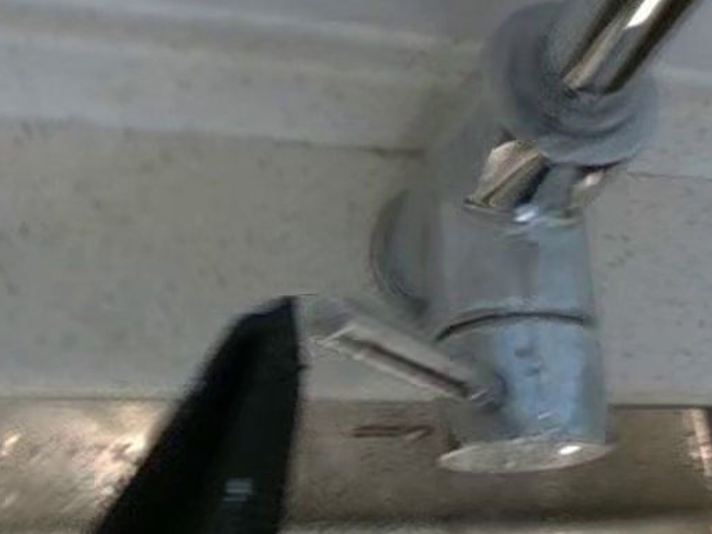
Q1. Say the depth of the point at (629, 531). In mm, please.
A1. 532 millimeters.

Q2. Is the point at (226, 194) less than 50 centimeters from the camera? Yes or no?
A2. Yes.

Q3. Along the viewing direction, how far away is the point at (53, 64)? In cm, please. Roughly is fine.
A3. Roughly 31 centimeters from the viewpoint.

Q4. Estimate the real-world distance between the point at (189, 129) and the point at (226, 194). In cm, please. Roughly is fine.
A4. Estimated: 3 centimeters.

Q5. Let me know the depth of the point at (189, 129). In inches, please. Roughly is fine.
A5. The camera is 13 inches from the point at (189, 129).

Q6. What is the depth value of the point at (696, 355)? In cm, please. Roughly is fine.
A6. It's 34 centimeters away.

